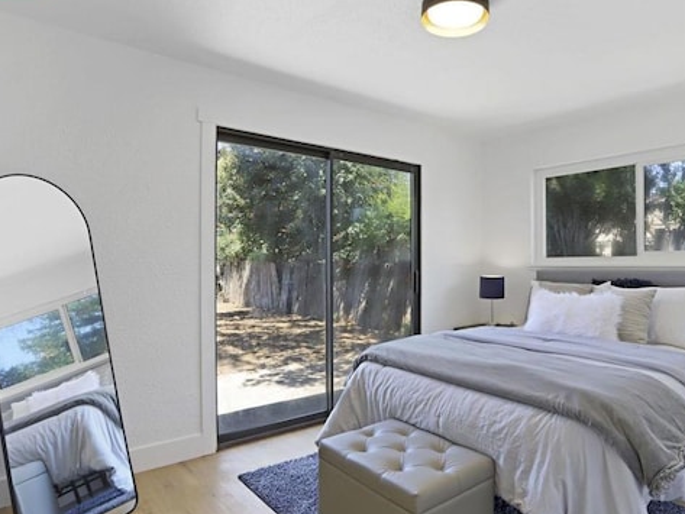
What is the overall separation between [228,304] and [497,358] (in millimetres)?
1827

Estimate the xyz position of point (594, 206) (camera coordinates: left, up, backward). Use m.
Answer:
(-2.21, 0.44, -3.88)

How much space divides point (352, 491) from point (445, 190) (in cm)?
314

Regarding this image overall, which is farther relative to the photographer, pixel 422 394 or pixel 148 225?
pixel 148 225

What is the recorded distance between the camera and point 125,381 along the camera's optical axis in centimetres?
275

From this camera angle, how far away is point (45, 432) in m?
2.13

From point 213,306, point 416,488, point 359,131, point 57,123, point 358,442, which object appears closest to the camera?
point 416,488

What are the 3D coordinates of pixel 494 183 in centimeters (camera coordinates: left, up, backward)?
(-156, 75, -462)

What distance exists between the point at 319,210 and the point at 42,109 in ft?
5.82

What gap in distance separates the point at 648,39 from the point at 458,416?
7.47ft

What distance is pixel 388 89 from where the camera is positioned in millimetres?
3326

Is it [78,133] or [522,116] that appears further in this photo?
[522,116]

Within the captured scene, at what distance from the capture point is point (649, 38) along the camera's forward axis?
95.7 inches

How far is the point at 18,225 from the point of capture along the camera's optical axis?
2284 mm

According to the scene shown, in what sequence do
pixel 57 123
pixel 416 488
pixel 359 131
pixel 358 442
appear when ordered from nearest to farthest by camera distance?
pixel 416 488, pixel 358 442, pixel 57 123, pixel 359 131

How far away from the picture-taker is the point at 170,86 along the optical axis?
116 inches

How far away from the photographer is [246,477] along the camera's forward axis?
2642 millimetres

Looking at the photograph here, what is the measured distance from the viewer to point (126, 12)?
7.97ft

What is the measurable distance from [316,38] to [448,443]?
2.20 m

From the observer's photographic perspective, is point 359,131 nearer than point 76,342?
No

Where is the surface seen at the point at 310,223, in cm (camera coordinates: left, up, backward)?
(23, 25, -357)

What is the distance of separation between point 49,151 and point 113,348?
1101 millimetres

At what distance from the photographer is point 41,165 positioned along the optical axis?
2.55 meters
